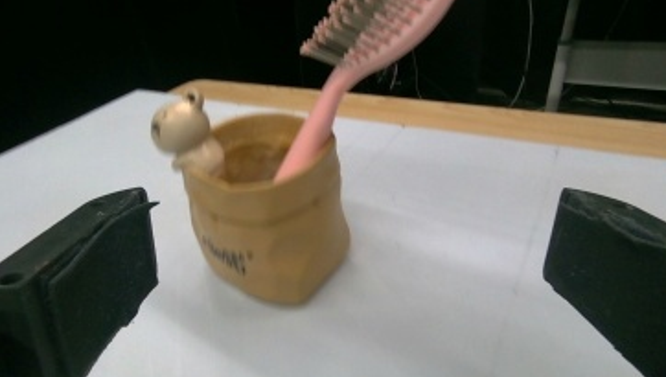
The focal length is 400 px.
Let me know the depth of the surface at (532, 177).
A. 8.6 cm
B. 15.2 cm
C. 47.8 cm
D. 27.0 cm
D

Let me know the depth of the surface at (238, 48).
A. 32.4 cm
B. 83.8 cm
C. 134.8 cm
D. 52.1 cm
C

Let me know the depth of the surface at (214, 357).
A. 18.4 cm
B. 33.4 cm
A

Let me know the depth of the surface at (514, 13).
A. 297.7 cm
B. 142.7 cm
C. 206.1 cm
B

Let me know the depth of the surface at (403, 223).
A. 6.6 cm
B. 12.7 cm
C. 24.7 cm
C

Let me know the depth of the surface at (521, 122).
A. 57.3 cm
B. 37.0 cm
B

